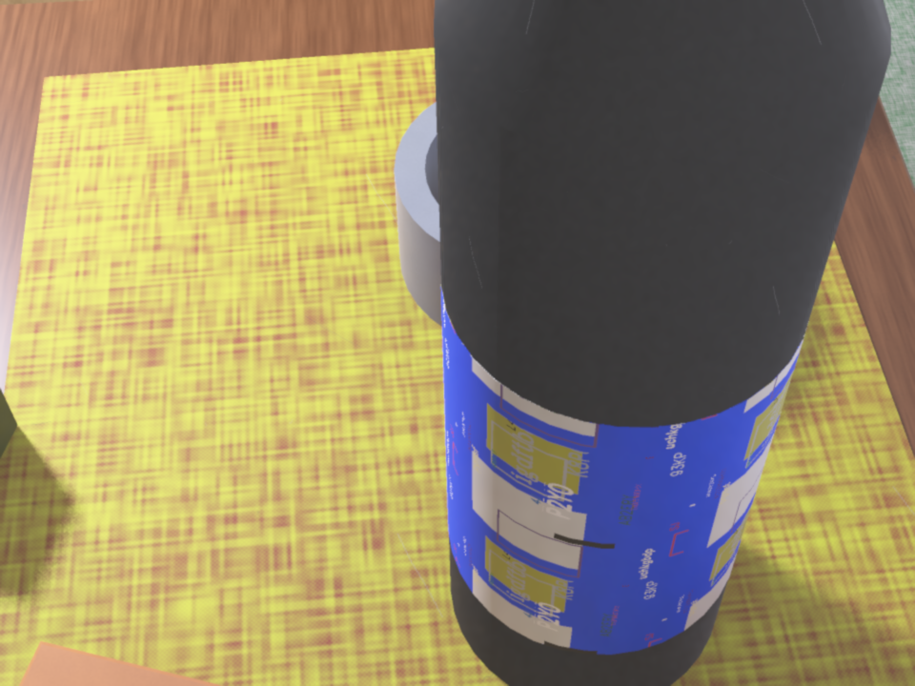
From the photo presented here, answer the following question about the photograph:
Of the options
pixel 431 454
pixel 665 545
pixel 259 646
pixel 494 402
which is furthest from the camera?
pixel 431 454

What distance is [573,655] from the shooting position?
0.39 meters

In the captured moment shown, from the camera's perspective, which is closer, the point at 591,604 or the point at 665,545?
the point at 665,545

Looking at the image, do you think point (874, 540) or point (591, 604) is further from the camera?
point (874, 540)

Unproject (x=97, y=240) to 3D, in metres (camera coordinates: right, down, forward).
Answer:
(-0.144, -0.041, 0.541)

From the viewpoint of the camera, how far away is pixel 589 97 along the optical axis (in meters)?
0.23

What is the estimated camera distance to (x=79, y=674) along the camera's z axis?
383 mm

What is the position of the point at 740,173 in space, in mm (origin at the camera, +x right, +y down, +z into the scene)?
(49, -30, 236)

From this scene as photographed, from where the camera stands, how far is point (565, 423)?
30.0 centimetres

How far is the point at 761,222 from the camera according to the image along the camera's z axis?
0.817ft

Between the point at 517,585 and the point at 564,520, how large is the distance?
1.77 inches

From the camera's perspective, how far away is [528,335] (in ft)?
0.93

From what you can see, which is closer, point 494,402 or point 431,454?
point 494,402

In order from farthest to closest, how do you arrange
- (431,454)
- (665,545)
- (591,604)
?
(431,454), (591,604), (665,545)

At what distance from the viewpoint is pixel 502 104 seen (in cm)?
24.2

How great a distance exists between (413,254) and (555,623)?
0.17 m

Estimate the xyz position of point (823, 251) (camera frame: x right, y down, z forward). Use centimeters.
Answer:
(7.5, -1.9, 27.7)

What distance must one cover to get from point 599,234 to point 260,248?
0.31 metres

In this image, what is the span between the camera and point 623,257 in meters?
0.25

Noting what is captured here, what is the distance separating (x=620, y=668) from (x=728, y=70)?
219mm

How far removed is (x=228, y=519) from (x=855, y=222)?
275 mm

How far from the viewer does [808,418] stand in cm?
48.5

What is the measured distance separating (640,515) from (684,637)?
0.09 meters
